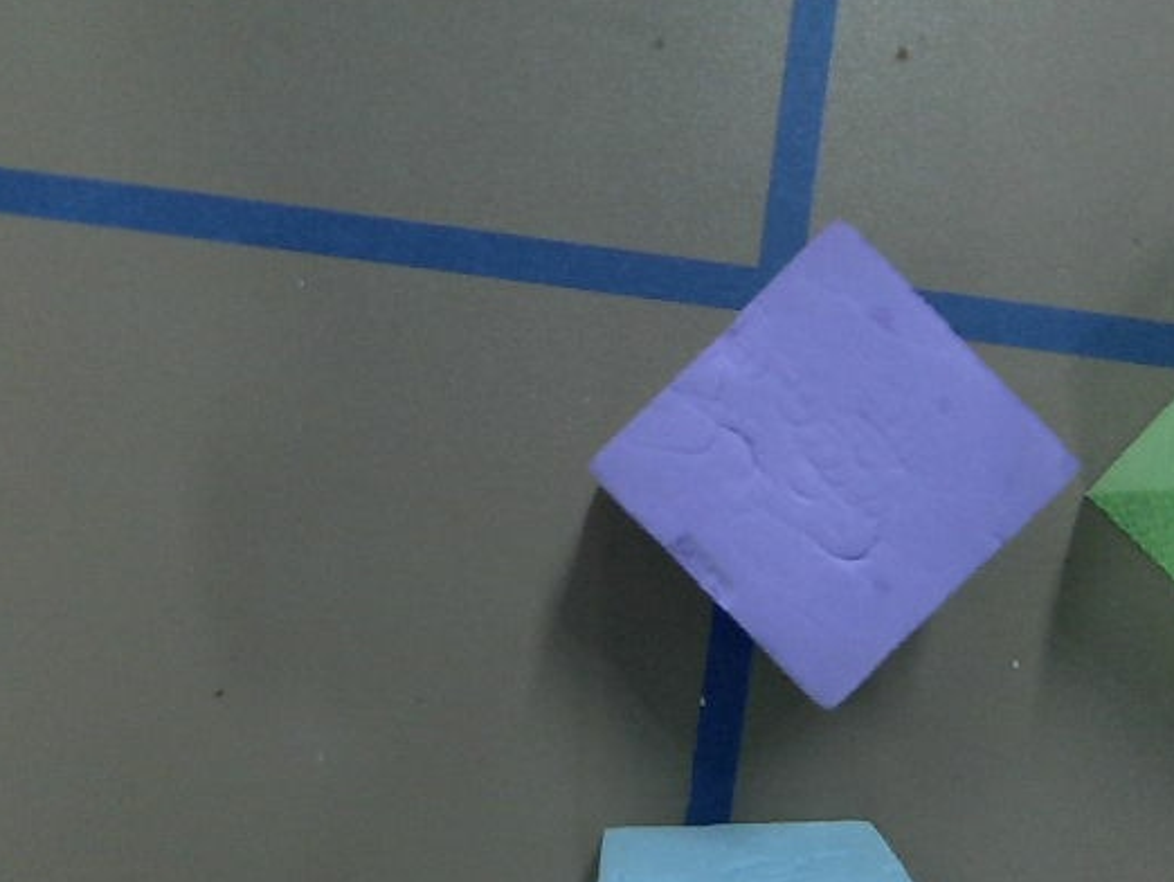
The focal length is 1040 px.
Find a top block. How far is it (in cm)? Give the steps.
Location: (837, 460)
Opposite edges: (706, 589), (962, 339)
Apparent size = √((962 - 706)² + (589 - 339)²) = 358 px
Real size ≈ 6.0 cm
Depth = focal length · real size / apparent size = 1040 · 6.0 / 358 = 17.4 cm
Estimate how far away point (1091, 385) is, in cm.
23.4
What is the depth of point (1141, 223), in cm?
23.5
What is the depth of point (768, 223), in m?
0.23
